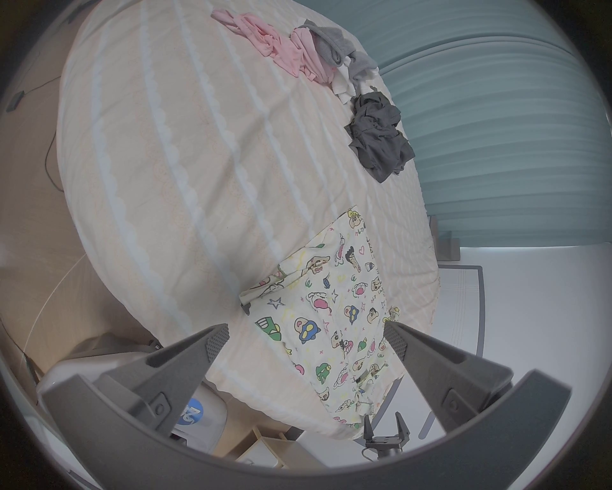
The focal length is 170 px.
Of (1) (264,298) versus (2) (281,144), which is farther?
(2) (281,144)

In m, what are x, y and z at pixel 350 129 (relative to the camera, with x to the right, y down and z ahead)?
(0.124, -0.320, 0.386)

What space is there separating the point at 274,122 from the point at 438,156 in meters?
1.485

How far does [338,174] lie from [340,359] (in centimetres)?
40.2

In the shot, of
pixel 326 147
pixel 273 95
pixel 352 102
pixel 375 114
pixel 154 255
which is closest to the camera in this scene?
pixel 154 255

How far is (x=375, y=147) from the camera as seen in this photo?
387 mm

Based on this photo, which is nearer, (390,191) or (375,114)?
(375,114)

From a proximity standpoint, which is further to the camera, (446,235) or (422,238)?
(446,235)

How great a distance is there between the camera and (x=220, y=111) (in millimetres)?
173

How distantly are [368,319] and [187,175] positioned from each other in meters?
0.477

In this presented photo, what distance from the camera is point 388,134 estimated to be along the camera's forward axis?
37.9 cm

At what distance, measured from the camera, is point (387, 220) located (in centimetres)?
50.8

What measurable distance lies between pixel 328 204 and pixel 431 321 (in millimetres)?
846

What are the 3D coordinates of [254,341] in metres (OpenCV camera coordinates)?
(-0.071, 0.133, 0.204)

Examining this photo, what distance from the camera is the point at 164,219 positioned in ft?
0.460

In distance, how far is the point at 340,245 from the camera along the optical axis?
12.10 inches

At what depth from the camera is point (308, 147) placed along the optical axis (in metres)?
0.282

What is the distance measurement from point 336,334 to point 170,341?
0.285 metres

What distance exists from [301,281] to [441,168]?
1574mm

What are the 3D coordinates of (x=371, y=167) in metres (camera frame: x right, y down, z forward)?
(0.191, -0.224, 0.429)

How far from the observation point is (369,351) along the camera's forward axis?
0.419m

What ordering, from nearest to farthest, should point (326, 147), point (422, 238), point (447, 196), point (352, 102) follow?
1. point (326, 147)
2. point (352, 102)
3. point (422, 238)
4. point (447, 196)

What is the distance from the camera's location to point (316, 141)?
0.296 m
